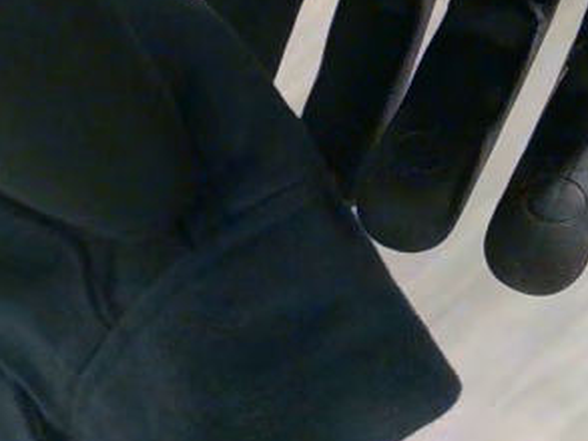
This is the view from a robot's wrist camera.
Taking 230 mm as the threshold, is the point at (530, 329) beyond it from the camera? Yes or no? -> yes
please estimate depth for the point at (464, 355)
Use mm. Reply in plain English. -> 582 mm, roughly.
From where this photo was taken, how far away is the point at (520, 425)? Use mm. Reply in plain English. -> 558 mm from the camera.
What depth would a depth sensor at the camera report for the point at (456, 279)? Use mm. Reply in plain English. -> The point at (456, 279) sits about 594 mm away.
